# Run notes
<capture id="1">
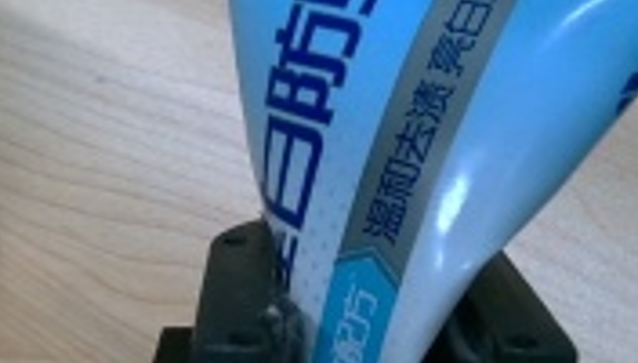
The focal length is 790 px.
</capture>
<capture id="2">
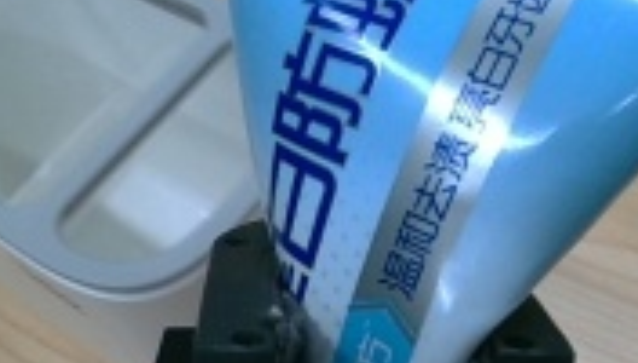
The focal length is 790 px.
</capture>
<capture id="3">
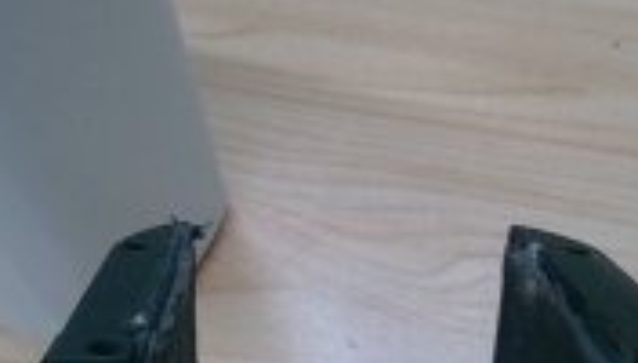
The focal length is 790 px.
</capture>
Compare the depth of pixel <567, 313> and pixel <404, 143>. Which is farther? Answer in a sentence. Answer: Seen from the camera, of pixel <567, 313> and pixel <404, 143> the further one is pixel <404, 143>.
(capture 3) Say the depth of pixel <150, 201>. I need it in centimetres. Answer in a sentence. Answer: The camera sees pixel <150, 201> at a depth of 18.7 cm.
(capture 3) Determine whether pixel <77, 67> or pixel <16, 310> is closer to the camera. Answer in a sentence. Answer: Of pixel <16, 310> and pixel <77, 67>, the one nearer the lens is pixel <77, 67>.
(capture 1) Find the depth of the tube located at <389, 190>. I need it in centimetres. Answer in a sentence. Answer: The estimated depth of the tube located at <389, 190> from the camera is 7.7 cm.
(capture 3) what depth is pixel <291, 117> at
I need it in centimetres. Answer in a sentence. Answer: The depth of pixel <291, 117> is 25.4 cm.
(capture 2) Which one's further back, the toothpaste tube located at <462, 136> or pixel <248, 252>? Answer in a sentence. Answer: As for the toothpaste tube located at <462, 136> and pixel <248, 252>, the farther away is pixel <248, 252>.
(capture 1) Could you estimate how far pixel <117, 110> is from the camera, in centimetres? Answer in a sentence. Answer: Pixel <117, 110> appears at a camera distance of 21.2 cm.
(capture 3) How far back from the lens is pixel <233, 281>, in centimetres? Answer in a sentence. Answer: Along the camera's viewing axis, pixel <233, 281> is 21.5 cm out.
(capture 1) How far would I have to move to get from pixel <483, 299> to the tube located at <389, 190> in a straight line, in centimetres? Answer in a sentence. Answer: The real-world distance between pixel <483, 299> and the tube located at <389, 190> is approximately 1.9 cm.
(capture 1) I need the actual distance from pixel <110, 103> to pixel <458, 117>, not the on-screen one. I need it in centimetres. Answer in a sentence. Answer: distance from pixel <110, 103> to pixel <458, 117> is roughly 15.5 cm
